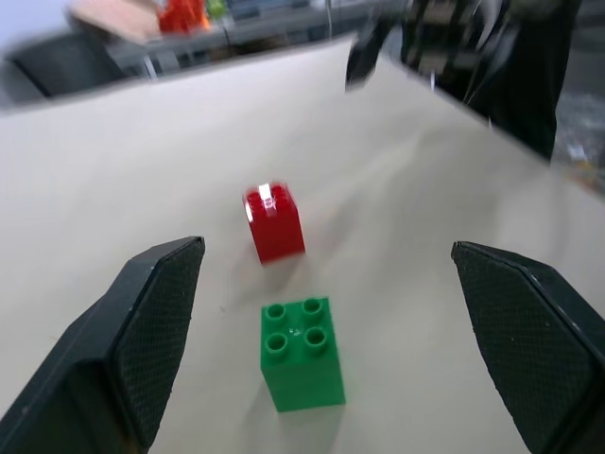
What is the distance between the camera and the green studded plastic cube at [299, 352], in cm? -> 14.2 cm
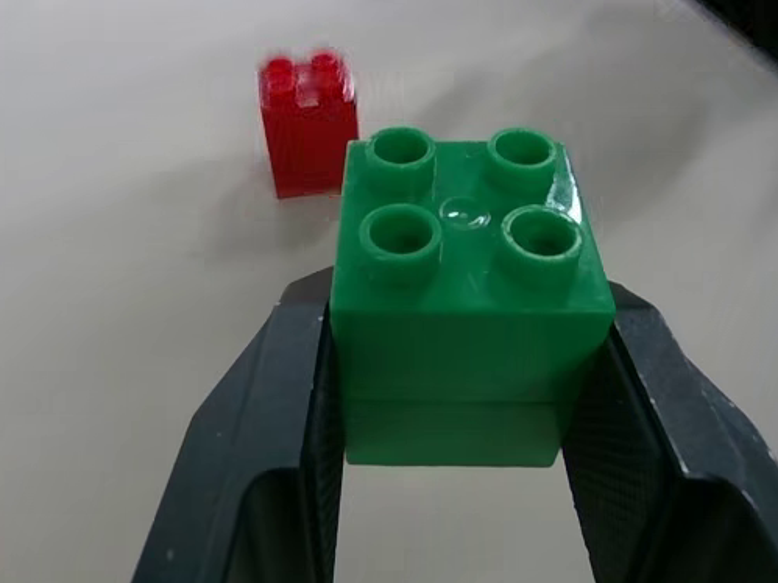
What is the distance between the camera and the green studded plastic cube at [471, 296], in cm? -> 7.1 cm
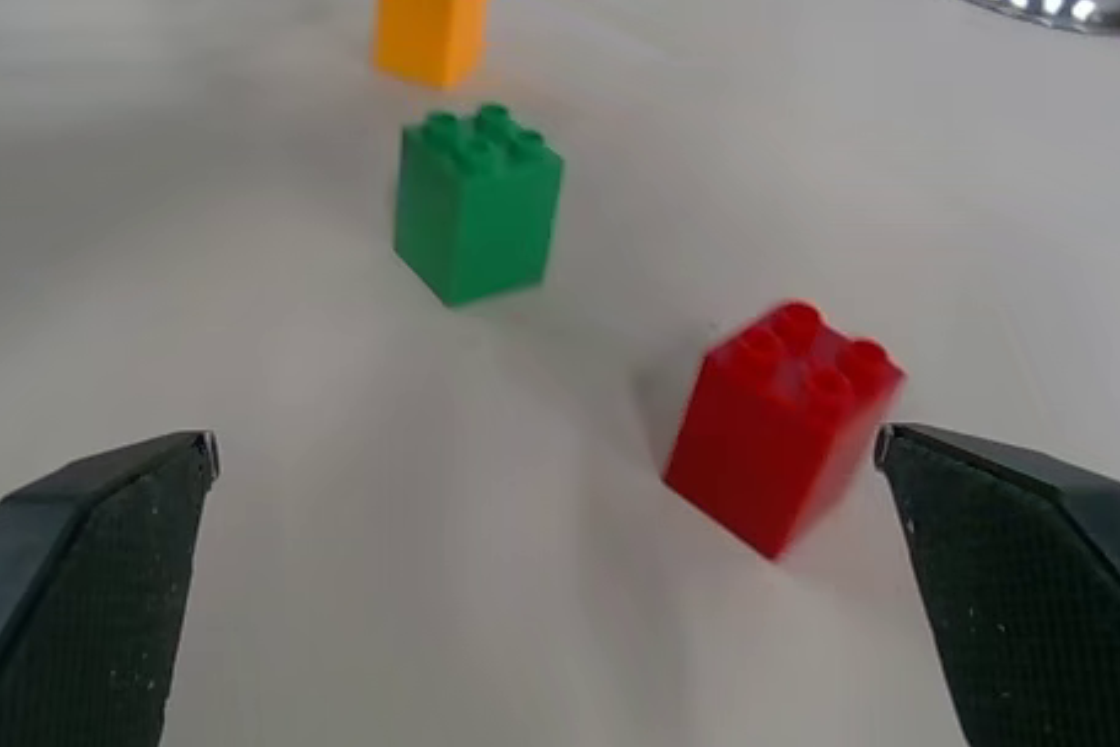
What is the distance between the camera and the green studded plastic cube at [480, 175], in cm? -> 23.3 cm
